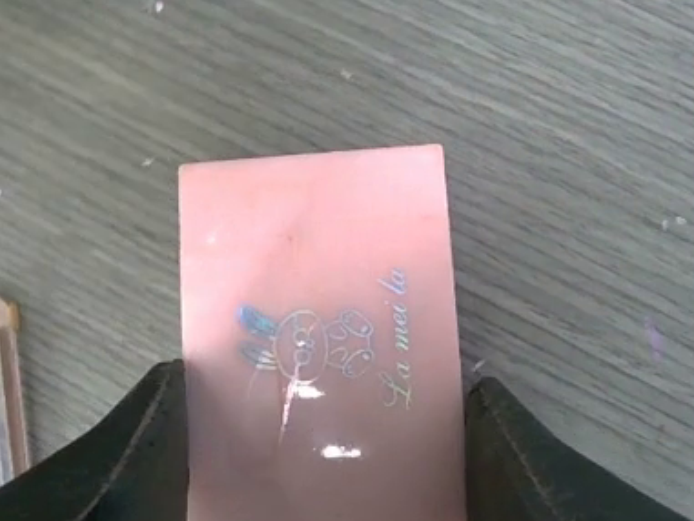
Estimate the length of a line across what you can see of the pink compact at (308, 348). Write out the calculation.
Real size ≈ 4.8 cm
Edge pixels: (184, 352), (457, 344)
Size in the image = √((457 − 184)² + (352 − 344)²) = 273 px
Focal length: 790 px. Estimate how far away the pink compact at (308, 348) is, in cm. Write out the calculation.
Distance from the camera = focal length × real size ÷ size in the image = 790 × 4.8 ÷ 273 = 13.9 cm
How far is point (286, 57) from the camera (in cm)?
16.7
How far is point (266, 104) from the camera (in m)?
0.17
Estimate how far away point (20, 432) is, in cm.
15.5
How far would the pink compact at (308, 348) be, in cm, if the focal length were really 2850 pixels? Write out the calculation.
Distance from the camera = focal length × real size ÷ size in the image = 2850 × 4.8 ÷ 273 = 50.1 cm
